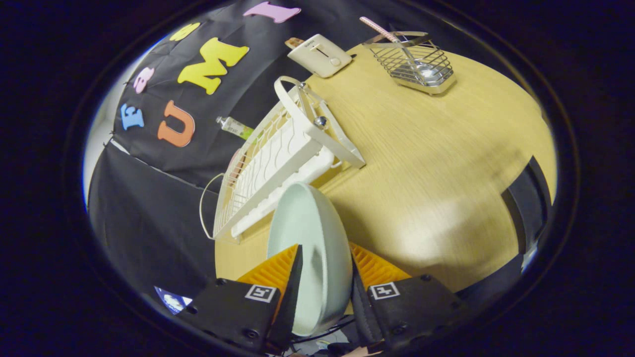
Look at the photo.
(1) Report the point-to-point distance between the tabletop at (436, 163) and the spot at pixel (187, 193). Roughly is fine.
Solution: Best guess: 129cm.
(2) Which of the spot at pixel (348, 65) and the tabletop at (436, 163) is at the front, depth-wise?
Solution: The tabletop at (436, 163) is closer to the camera.
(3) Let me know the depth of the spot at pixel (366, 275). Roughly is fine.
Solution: 8cm, roughly.
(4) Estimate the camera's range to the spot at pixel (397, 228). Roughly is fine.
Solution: The spot at pixel (397, 228) sits about 13cm away.
